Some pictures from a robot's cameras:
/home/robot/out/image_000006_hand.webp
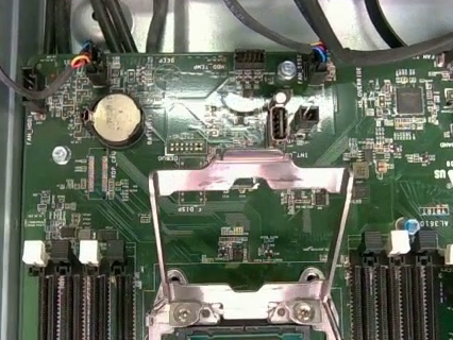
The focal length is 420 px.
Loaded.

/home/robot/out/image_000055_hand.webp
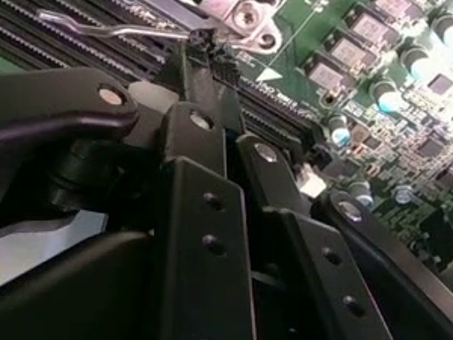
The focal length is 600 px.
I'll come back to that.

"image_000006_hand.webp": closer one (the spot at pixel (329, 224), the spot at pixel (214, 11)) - the spot at pixel (329, 224)
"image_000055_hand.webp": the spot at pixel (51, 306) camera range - 7.1 cm
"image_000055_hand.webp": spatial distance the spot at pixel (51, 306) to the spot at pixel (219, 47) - 10.6 cm
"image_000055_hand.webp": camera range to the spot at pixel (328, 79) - 20.0 cm
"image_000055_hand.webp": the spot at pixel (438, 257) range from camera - 23.4 cm
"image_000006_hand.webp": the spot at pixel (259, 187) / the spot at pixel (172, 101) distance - 5.2 cm
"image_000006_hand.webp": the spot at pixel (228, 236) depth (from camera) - 17.0 cm
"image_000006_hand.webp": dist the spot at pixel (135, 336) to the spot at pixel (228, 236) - 5.4 cm
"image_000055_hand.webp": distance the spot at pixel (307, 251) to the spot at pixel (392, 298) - 2.3 cm
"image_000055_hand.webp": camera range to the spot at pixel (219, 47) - 16.3 cm
